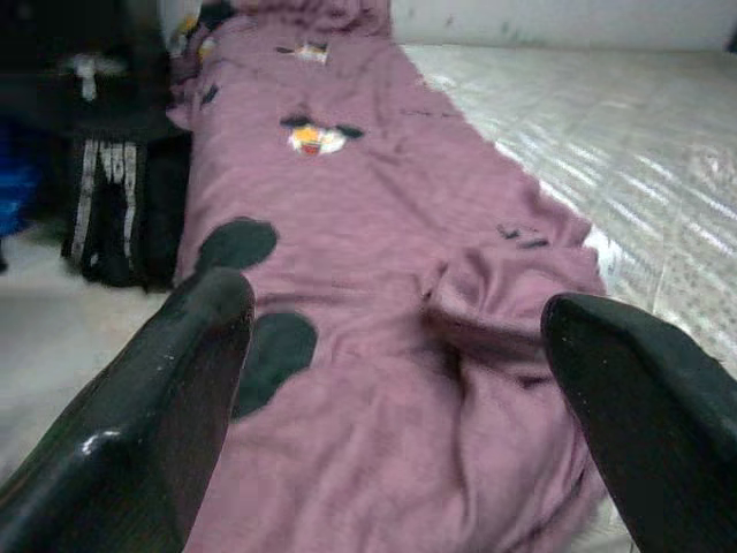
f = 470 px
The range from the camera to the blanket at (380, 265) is 0.448 m.
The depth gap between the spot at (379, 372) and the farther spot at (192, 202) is 0.301 m.
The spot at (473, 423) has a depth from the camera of 0.265 m.
